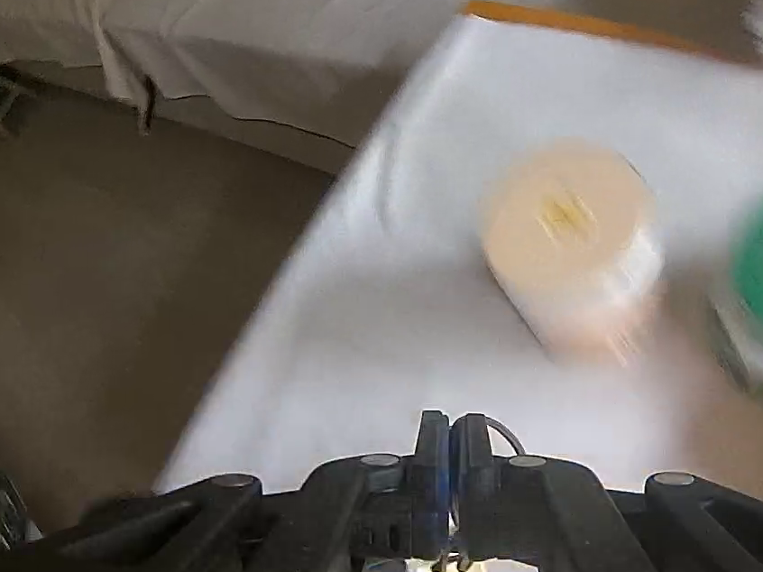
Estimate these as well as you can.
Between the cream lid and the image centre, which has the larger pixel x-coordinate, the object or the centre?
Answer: the object
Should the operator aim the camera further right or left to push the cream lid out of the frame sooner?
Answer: left
